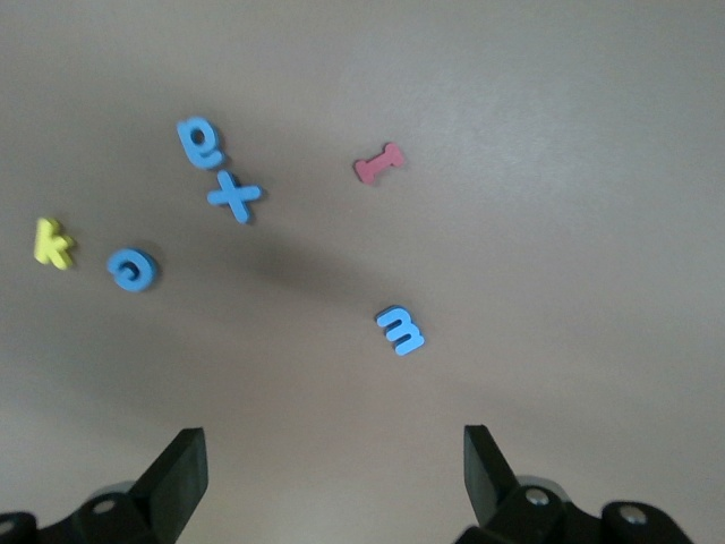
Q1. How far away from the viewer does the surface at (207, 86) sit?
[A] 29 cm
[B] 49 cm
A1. A

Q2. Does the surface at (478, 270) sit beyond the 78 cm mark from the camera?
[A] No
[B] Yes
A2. A

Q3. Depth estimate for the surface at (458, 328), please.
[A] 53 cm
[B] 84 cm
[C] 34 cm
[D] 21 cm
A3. C

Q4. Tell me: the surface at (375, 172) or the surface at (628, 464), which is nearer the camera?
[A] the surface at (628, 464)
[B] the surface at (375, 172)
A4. B

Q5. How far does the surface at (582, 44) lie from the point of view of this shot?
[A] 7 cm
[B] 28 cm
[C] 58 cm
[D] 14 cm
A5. B

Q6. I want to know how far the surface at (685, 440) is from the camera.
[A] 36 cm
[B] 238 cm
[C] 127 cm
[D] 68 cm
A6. A

